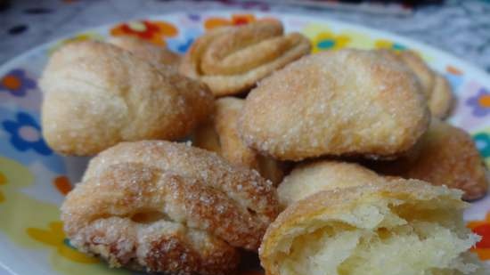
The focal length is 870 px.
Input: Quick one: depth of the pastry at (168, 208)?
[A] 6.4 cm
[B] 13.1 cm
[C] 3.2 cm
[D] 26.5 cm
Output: D
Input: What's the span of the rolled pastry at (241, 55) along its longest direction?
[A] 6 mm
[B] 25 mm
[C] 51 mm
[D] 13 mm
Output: C
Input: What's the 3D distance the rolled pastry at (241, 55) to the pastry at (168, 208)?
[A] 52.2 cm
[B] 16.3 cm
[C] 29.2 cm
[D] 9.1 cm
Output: D
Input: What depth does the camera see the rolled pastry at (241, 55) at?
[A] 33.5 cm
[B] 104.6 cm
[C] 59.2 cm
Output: A
